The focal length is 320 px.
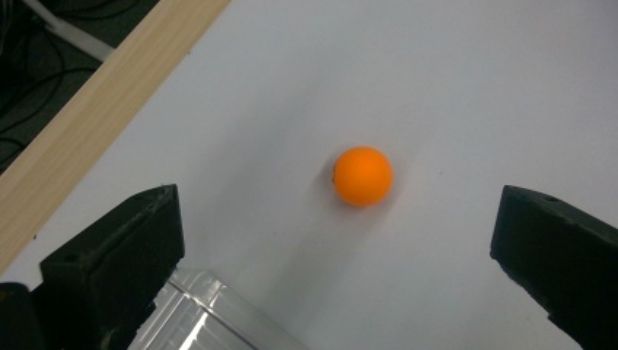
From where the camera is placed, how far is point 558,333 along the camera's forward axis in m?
0.193

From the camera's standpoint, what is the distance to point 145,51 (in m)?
0.326

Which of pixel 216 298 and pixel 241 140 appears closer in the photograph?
pixel 216 298

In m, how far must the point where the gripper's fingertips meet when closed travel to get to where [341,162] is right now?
0.096

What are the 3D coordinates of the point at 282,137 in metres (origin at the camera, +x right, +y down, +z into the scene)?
(-0.022, -0.030, 0.257)

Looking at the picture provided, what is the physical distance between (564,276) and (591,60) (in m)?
0.270

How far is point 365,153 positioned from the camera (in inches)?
8.09

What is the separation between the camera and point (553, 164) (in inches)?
8.89

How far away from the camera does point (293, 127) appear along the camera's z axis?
10.17 inches

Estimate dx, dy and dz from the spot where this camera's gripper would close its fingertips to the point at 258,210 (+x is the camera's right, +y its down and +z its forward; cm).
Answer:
(-4.8, 1.9, 12.6)

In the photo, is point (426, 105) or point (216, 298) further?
point (426, 105)

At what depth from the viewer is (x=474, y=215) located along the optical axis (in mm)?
221

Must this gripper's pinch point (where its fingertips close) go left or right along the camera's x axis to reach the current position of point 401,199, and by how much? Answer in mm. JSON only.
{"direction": "right", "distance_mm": 58}

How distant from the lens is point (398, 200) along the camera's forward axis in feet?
0.755

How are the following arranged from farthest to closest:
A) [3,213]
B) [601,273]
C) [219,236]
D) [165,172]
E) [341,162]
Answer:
[3,213] → [165,172] → [219,236] → [341,162] → [601,273]

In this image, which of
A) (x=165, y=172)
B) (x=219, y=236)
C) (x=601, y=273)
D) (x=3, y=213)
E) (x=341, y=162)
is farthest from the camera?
(x=3, y=213)

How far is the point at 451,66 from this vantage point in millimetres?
260

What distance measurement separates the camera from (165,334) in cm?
21.7

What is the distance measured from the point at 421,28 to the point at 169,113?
23.3cm

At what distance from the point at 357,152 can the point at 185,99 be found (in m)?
0.166

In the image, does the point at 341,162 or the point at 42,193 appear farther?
the point at 42,193

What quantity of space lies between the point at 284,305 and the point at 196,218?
0.094 metres

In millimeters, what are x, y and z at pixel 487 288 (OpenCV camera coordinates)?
(117, 74, 205)

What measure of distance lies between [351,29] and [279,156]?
0.135 metres

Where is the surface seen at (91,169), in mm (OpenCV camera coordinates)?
(-186, -5, 268)

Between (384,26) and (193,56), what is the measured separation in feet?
0.578

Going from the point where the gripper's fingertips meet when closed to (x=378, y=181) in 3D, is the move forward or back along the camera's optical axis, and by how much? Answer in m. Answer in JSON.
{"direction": "forward", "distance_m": 0.090}
